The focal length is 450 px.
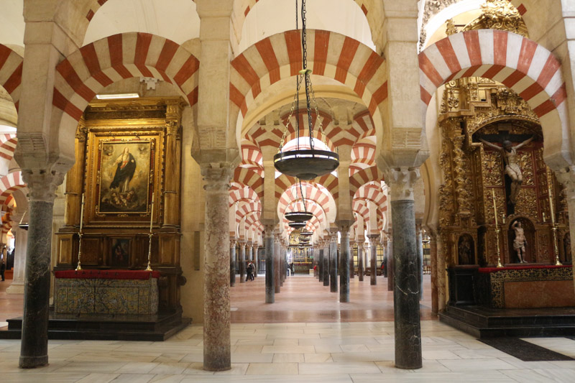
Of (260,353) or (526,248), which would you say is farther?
(526,248)

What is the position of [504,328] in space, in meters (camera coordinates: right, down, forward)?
(2.83, 1.79, 5.83)

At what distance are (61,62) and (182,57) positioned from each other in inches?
55.1

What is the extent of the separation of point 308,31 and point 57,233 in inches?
204

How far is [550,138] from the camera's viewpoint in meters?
5.10

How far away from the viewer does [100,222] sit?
7301mm

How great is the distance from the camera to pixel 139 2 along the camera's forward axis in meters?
7.45

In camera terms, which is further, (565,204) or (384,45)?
(565,204)

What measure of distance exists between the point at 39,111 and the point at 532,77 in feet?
17.8

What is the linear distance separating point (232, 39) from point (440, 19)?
4892mm

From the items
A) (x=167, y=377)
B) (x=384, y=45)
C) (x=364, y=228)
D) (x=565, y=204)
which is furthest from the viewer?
(x=364, y=228)

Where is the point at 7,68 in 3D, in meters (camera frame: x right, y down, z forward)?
(-3.09, -1.36, 4.93)

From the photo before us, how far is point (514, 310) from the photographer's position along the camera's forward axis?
643 centimetres

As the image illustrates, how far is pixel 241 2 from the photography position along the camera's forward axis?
5438 millimetres

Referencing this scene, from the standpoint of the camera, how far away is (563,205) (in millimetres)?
7234

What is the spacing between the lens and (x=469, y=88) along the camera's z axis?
25.2 feet

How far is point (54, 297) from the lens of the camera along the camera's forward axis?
640 cm

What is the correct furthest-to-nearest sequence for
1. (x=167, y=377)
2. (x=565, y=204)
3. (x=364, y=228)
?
(x=364, y=228) > (x=565, y=204) > (x=167, y=377)

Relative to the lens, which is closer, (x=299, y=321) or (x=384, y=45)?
(x=384, y=45)

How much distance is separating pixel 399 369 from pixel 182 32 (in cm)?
644

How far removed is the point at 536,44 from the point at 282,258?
16.1m

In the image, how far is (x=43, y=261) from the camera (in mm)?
4641

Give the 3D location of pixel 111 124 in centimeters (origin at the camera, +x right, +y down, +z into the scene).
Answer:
(-298, -113, 754)
